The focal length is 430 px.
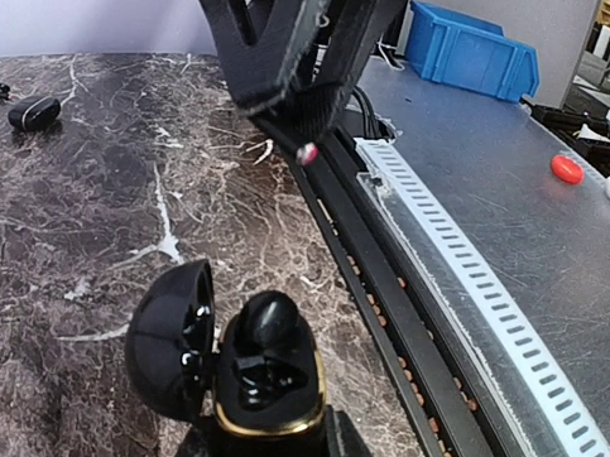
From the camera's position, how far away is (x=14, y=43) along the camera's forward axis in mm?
538

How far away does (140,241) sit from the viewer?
27.6cm

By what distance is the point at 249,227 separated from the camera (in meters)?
0.311

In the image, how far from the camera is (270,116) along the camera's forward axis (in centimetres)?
10.2

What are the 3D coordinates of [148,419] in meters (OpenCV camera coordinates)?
(-0.073, 0.093, 0.185)

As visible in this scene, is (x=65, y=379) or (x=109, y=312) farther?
(x=109, y=312)

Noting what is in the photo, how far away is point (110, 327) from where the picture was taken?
0.219 m

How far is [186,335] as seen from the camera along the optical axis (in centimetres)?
7.7

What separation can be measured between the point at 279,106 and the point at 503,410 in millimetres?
222

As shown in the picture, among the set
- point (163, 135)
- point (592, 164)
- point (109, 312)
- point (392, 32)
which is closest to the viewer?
point (109, 312)

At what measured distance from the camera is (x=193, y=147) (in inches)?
15.05

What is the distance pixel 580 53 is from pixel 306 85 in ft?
4.886

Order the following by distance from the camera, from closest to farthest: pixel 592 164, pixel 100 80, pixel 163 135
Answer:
pixel 163 135 < pixel 100 80 < pixel 592 164

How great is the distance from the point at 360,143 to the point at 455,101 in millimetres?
282

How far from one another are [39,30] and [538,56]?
127.6 centimetres

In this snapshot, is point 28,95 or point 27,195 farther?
point 28,95

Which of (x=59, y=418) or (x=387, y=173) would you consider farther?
(x=387, y=173)

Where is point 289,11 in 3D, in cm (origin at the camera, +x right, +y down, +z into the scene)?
(-0.3, -5.2, 9.6)

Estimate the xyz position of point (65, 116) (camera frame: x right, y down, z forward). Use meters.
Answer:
(-0.243, -0.112, 0.382)

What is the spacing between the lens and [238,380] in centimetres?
7.9

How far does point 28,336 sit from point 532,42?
1.331 m

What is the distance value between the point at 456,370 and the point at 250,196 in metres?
0.201

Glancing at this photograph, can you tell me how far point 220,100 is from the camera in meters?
0.472
